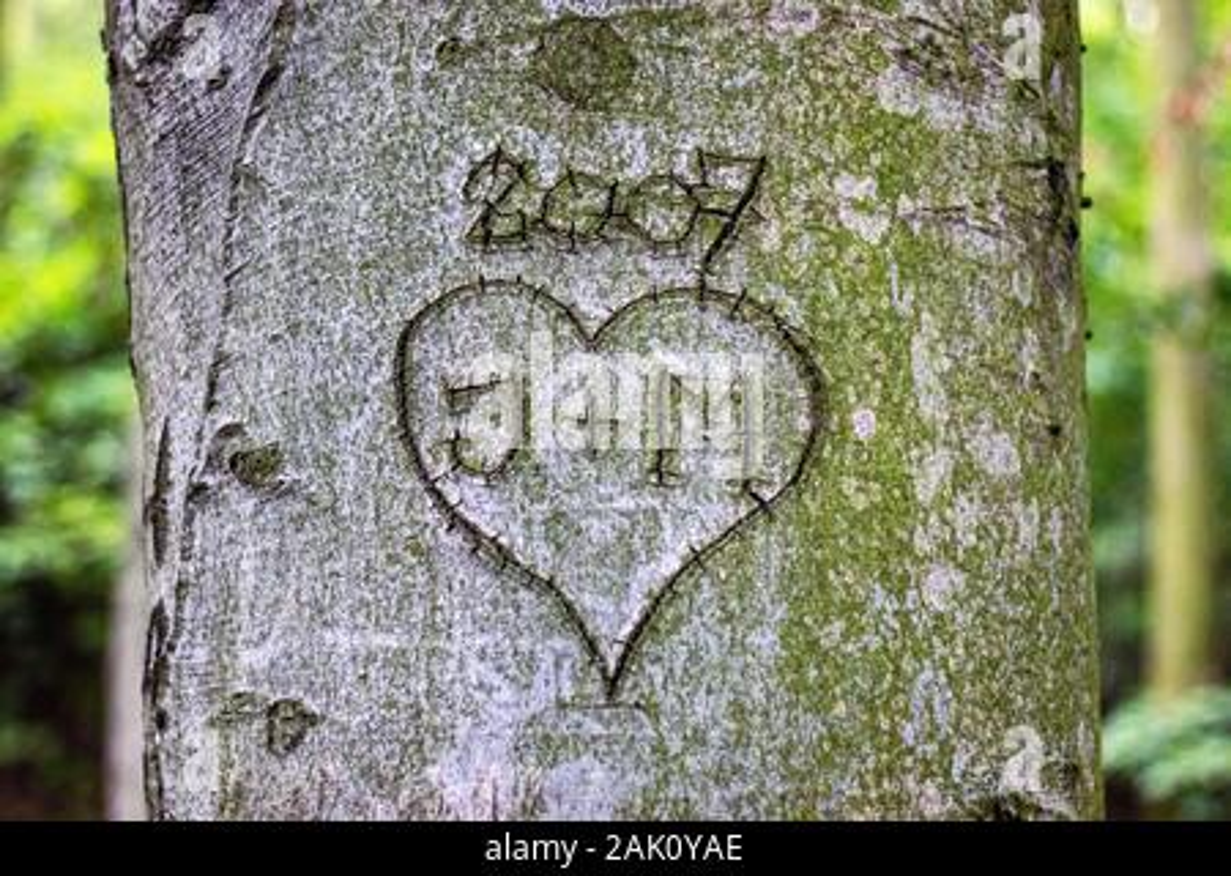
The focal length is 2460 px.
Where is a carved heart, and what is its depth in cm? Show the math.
Location: (605, 439)
Edges: (403, 428), (813, 450)
Size in pixels = √((813 - 403)² + (450 - 428)²) = 411 px
Real size ≈ 17.5 cm
Distance from the camera = focal length · real size / size in pixels = 2460 · 17.5 / 411 = 104.7 cm
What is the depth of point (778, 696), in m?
1.027
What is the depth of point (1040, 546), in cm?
109.2
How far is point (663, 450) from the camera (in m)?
1.042
